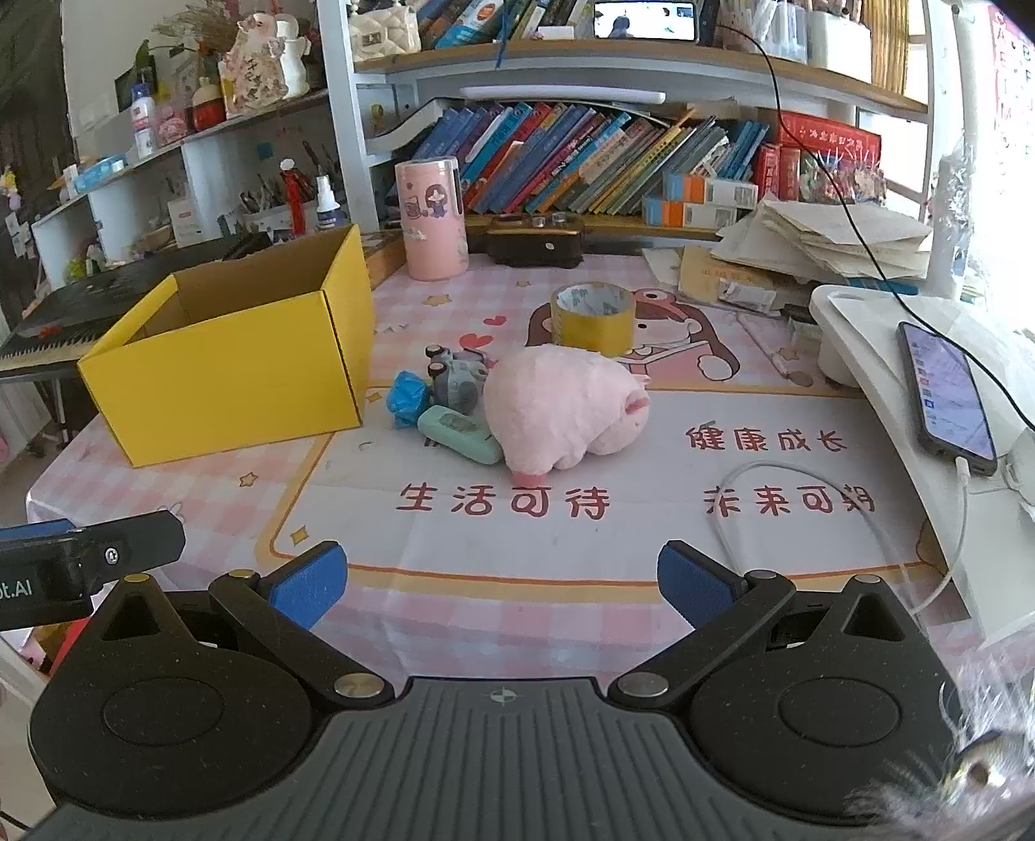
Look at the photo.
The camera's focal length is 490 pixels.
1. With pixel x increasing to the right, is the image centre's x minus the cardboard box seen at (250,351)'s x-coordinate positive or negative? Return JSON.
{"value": "positive"}
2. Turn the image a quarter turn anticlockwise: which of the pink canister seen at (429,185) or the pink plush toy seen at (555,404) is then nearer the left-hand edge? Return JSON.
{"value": "the pink canister"}
